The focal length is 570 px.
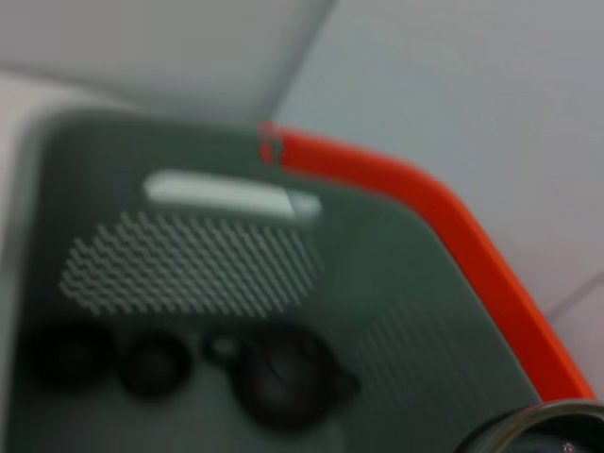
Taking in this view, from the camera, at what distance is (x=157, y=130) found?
26.7 centimetres

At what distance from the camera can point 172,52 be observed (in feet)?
1.840

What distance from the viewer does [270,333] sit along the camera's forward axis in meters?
0.401

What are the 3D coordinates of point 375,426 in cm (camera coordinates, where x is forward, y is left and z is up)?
(38.2, -4.5, -13.0)

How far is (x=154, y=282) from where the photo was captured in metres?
0.352

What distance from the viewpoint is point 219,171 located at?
29.5 centimetres

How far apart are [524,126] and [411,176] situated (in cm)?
8.6

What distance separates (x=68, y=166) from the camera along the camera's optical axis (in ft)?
0.832

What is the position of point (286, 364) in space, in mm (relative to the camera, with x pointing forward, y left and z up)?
(376, 14, -89)

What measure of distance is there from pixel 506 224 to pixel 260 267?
16.3 cm

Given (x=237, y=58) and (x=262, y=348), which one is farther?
(x=237, y=58)

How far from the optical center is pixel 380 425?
378mm

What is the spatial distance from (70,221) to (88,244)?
0.029 meters

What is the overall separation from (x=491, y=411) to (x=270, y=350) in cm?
14.7

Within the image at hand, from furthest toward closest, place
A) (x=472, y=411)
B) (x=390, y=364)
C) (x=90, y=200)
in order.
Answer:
(x=390, y=364)
(x=472, y=411)
(x=90, y=200)

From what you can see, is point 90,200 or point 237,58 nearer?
point 90,200

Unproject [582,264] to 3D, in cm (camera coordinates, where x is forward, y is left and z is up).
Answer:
(32.6, -15.5, -2.0)

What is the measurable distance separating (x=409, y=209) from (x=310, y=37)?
0.984ft

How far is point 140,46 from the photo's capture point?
54.7cm

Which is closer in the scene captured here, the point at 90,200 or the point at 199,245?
the point at 90,200

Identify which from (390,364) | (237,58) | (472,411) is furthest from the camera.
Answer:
(237,58)

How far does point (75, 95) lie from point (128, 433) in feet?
1.136

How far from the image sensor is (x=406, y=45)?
476mm
